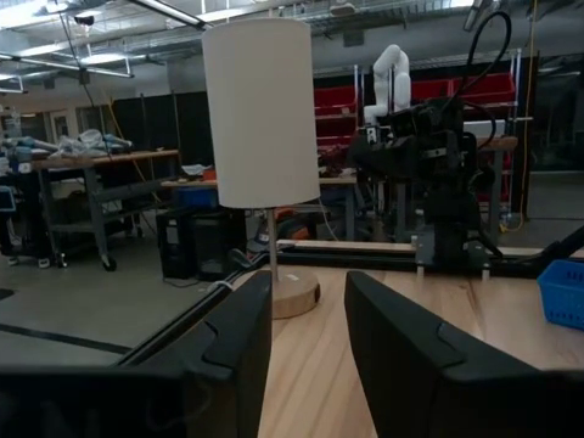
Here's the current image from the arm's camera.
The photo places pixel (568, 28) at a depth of 15.2 feet.
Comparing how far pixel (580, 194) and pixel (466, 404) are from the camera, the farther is pixel (580, 194).
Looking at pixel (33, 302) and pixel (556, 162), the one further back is pixel (556, 162).
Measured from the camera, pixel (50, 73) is 17.1 feet away.
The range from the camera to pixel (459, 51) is 16.2 feet.
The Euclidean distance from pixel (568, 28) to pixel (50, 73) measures 21.3 feet.
